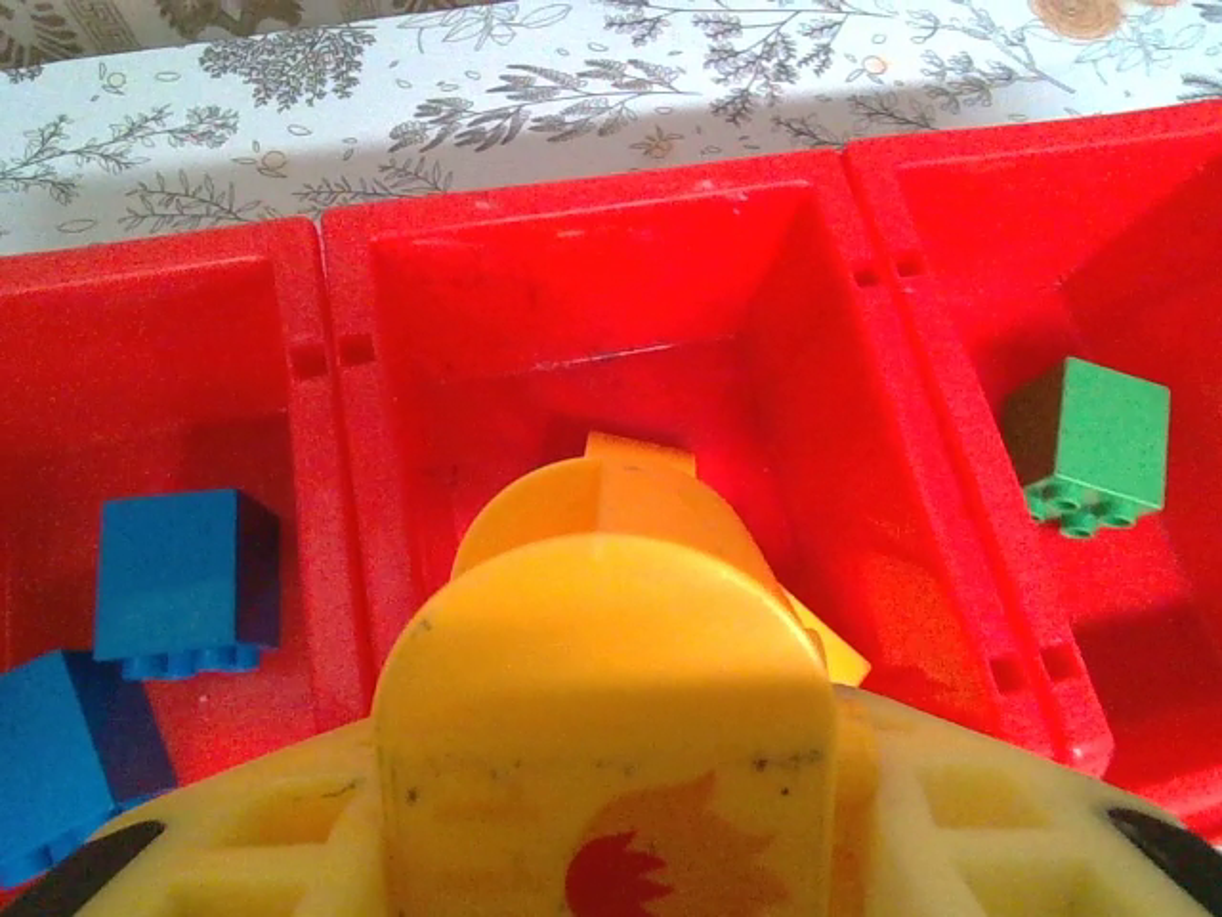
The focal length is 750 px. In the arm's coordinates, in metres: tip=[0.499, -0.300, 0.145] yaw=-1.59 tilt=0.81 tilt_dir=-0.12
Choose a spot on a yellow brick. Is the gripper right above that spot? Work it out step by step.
Yellow brick: pixel (604, 667)
Where the gripper would land: (631, 731)
Gap right in the picture ≈ -0.006 m
Gap up in the picture ≈ 0.005 m
Picture right, in the arm's axes = (cos(yaw), sin(yaw)) = (cos(-1.59), sin(-1.59)) = (-0.019, -1.000)
Picture up, in the arm's axes = (-sin(yaw), cos(yaw)) = (1.000, -0.019)
Move = gap right · picture right + gap up · picture up = -0.006 · (-0.019, -1.000) + 0.005 · (1.000, -0.019) = (0.005, 0.006) m
Goal = tip + move = (0.499, -0.300) + (0.005, 0.006) = (0.504, -0.294) m
Distance to move = √(0.005² + 0.006²) = 0.008 m
Lined up (within 0.02 m)? 0.008 < 0.02, so yes
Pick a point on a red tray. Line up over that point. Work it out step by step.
Red tray: pixel (573, 214)
Where the gripper would land: (631, 731)
Gap right in the picture ≈ -0.007 m
Gap up in the picture ≈ 0.107 m
Picture right, in the arm's axes = (cos(yaw), sin(yaw)) = (cos(-1.59), sin(-1.59)) = (-0.019, -1.000)
Picture up, in the arm's axes = (-sin(yaw), cos(yaw)) = (1.000, -0.019)
Move = gap right · picture right + gap up · picture up = -0.007 · (-0.019, -1.000) + 0.107 · (1.000, -0.019) = (0.107, 0.005) m
Goal = tip + move = (0.499, -0.300) + (0.107, 0.005) = (0.606, -0.295) m
Distance to move = √(0.107² + 0.005²) = 0.107 m
Lined up to begin with (within 0.02 m)? 0.107 ≥ 0.02, so no
